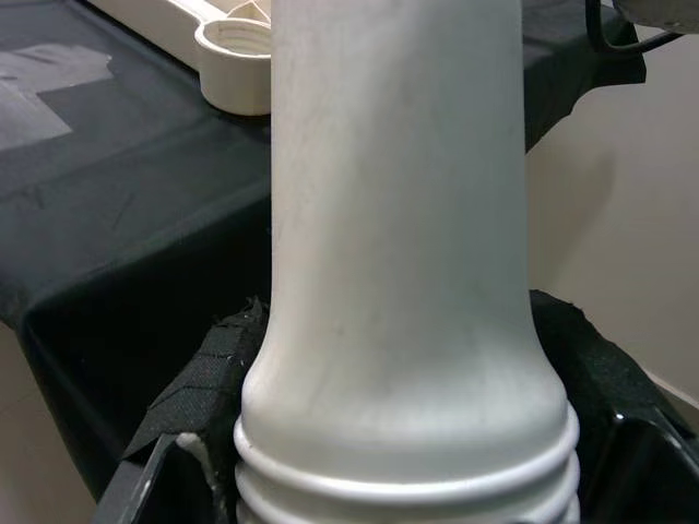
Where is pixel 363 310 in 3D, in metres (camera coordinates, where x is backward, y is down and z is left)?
(-0.056, 0.006, -0.002)

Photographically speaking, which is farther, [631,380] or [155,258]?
[155,258]

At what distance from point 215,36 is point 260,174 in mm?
115

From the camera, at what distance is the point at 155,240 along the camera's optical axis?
0.183m

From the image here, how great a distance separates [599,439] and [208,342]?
6.2 cm

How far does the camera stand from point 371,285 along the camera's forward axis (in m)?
0.056

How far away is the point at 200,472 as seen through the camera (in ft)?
0.202

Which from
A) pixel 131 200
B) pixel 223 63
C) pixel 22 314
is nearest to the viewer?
pixel 22 314

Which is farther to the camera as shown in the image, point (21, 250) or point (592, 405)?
point (21, 250)

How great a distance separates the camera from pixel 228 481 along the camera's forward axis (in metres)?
0.065

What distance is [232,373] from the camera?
71mm

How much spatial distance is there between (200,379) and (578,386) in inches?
2.27

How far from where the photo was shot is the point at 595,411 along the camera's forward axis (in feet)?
0.205

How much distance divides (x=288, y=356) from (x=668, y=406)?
0.173 ft

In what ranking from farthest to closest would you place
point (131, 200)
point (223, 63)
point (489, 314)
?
point (223, 63), point (131, 200), point (489, 314)

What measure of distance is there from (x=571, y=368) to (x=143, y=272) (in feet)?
0.524

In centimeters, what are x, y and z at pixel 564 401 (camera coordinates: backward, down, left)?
(-6.4, 2.0, -3.1)

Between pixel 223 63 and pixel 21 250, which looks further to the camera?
pixel 223 63

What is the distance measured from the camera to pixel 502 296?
0.060 m

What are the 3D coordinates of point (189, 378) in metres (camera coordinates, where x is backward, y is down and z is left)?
(-0.070, 0.019, 0.025)

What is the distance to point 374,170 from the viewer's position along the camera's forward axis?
54 mm

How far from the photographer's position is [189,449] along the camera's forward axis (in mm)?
60

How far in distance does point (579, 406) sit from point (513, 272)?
24mm
